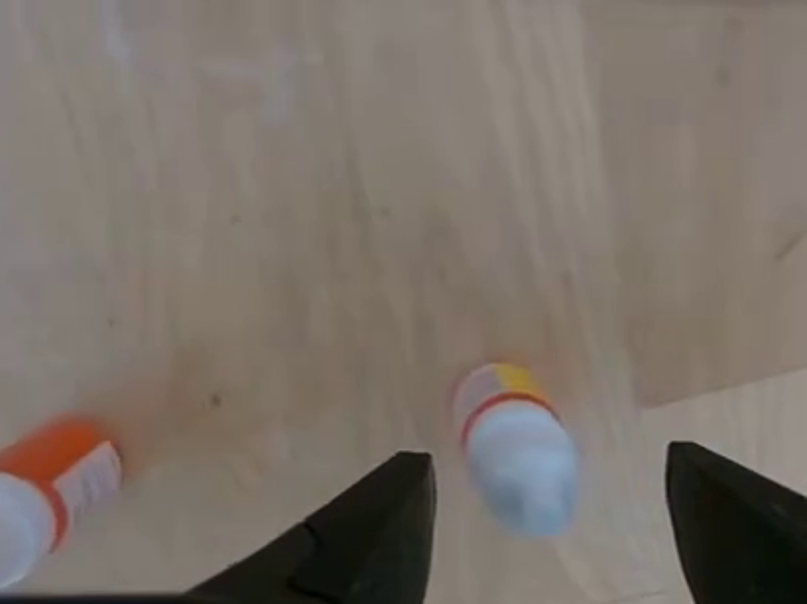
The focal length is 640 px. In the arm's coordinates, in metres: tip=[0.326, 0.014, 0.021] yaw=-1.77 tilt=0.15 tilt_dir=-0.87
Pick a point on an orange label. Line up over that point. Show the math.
Orange label: at (50, 455)
Going straight down, the gripper lands at: (550, 464)
Gap right in the picture ≈ -0.089 m
Gap up in the picture ≈ 0.000 m
Picture right, in the arm's axes = (cos(yaw), sin(yaw)) = (cos(-1.77), sin(-1.77)) = (-0.198, -0.980)
Picture up, in the arm's axes = (-sin(yaw), cos(yaw)) = (0.980, -0.198)
Move = gap right × picture right + gap up × picture up = -0.089 × (-0.198, -0.980) + 0.000 × (0.980, -0.198) = (0.018, 0.087) m
New position = tip + move = (0.326, 0.014) + (0.018, 0.087) = (0.344, 0.101) m
Distance to move = √(0.018² + 0.087²) = 0.089 m
Already lined up (within 0.02 m)? 0.089 ≥ 0.02, so no
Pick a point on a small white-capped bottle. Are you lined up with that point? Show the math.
Small white-capped bottle: at (518, 457)
Going straight down, the gripper lands at: (550, 464)
Gap right in the picture ≈ -0.007 m
Gap up in the picture ≈ 0.007 m
Picture right, in the arm's axes = (cos(yaw), sin(yaw)) = (cos(-1.77), sin(-1.77)) = (-0.198, -0.980)
Picture up, in the arm's axes = (-sin(yaw), cos(yaw)) = (0.980, -0.198)
Move = gap right × picture right + gap up × picture up = -0.007 × (-0.198, -0.980) + 0.007 × (0.980, -0.198) = (0.008, 0.005) m
New position = tip + move = (0.326, 0.014) + (0.008, 0.005) = (0.334, 0.019) m
Distance to move = √(0.008² + 0.005²) = 0.009 m
Lined up (within 0.02 m)? 0.009 < 0.02, so yes
